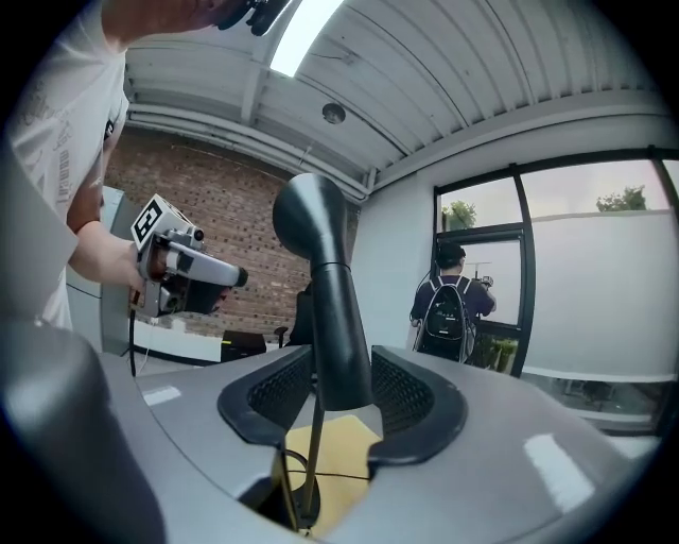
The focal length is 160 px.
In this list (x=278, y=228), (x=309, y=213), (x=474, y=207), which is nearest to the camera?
(x=309, y=213)

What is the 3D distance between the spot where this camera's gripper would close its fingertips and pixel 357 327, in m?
0.028

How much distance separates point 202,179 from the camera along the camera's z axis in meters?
1.355

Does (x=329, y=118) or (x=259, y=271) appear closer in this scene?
(x=329, y=118)

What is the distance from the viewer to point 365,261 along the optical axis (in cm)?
217.4

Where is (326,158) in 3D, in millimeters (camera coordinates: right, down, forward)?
(-212, -1530, 1996)

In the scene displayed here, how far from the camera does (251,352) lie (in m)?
1.274

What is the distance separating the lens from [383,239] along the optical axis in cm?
198.2

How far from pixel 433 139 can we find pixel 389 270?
5.241 feet

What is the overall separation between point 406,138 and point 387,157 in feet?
1.304

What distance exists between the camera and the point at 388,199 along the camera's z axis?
2.055m

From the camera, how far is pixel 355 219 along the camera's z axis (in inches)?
98.40

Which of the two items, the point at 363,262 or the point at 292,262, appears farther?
the point at 363,262

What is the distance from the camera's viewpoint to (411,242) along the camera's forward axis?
163.0 cm

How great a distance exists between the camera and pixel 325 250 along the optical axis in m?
0.166

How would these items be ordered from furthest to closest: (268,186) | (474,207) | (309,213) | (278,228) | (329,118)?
(268,186)
(474,207)
(329,118)
(278,228)
(309,213)

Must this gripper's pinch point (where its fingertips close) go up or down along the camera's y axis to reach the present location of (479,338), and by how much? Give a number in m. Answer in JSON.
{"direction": "down", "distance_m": 0.569}

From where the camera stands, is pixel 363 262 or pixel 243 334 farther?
pixel 363 262

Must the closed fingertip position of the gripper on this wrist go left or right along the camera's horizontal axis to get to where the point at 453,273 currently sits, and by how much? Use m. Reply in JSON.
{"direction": "right", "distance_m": 0.768}

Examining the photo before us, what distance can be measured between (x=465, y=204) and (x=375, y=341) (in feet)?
6.042

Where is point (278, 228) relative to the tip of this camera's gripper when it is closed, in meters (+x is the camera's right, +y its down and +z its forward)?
(-0.086, -0.111, 0.119)

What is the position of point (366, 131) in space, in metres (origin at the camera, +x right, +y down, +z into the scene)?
(0.289, -1.568, 1.503)

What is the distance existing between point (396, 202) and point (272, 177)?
64.05 inches

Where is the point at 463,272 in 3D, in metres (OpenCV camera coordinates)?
(1.189, 0.046, 1.347)

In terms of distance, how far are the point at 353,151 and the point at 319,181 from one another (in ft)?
7.065

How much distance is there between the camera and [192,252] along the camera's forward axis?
14.6cm

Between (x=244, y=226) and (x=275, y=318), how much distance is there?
113.8 centimetres
